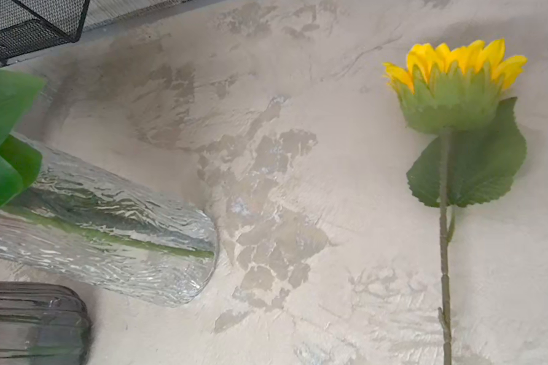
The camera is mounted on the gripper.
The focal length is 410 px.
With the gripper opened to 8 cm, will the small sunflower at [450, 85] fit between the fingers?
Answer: yes
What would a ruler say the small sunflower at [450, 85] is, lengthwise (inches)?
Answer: around 2.9 in
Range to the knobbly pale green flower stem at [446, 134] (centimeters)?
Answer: around 29.3 cm
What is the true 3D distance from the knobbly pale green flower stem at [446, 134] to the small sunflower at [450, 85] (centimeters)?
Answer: around 4.1 cm
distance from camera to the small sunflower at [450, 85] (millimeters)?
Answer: around 264 mm
